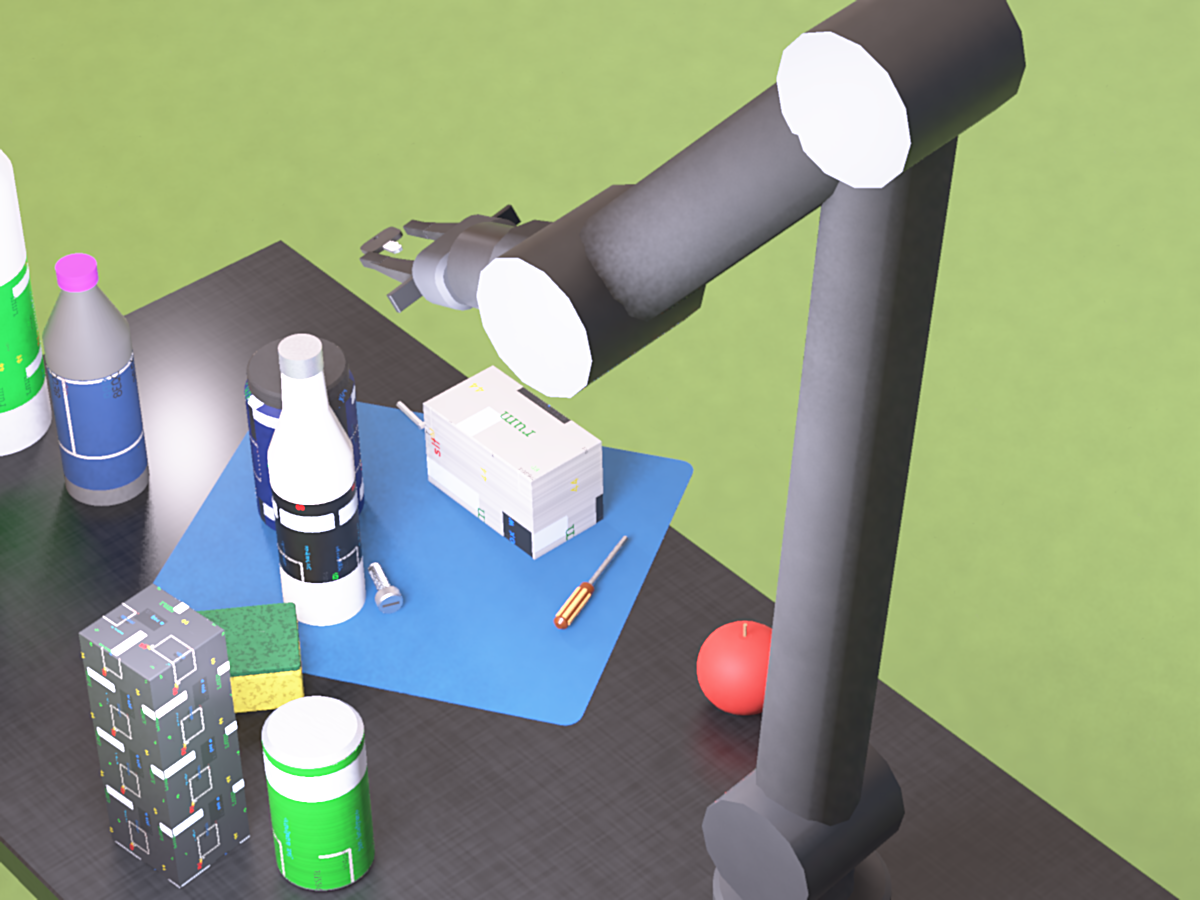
<question>To grasp the bottle near column 314, row 493, what opening width is needed?</question>
<answer>6 centimetres.</answer>
<question>Measure the width of the box near column 514, row 461 from the image.</question>
<answer>10 centimetres.</answer>
<question>How long does the box near column 514, row 461 measure from end to end?</question>
<answer>15 centimetres.</answer>
<question>need distance the key near column 384, row 241 to the bottle near column 314, row 493</question>
<answer>26 centimetres.</answer>
